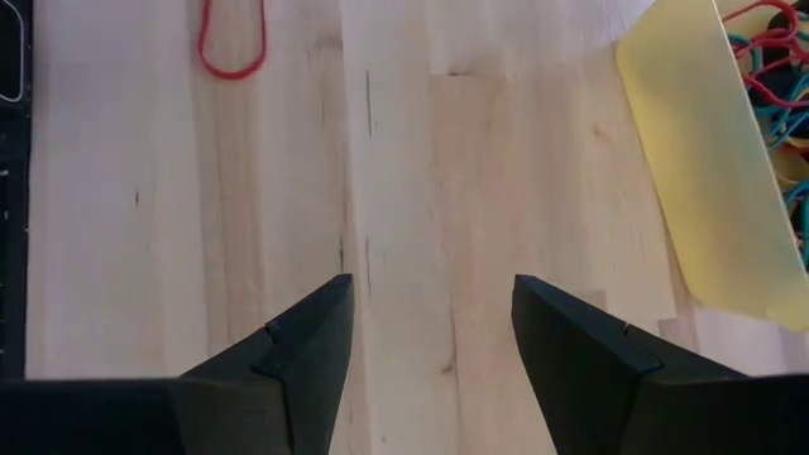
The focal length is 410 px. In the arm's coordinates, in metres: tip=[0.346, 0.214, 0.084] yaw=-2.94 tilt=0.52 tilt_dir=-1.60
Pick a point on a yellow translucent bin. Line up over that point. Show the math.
Yellow translucent bin: at (698, 127)
Where the gripper would land: (399, 293)
Error right in the picture ≈ 0.142 m
Error up in the picture ≈ 0.079 m
Picture right, in the arm's axes = (cos(yaw), sin(yaw)) = (cos(-2.94), sin(-2.94)) = (-0.980, -0.200)
Picture up, in the arm's axes = (-sin(yaw), cos(yaw)) = (0.200, -0.980)
Move = error right × picture right + error up × picture up = 0.142 × (-0.980, -0.200) + 0.079 × (0.200, -0.980) = (-0.123, -0.106) m
Goal = tip + move = (0.346, 0.214) + (-0.123, -0.106) = (0.223, 0.108) m
Distance to move = √((-0.123)² + (-0.106)²) = 0.162 m
Already lined up (within 0.02 m)? 0.162 ≥ 0.02, so no
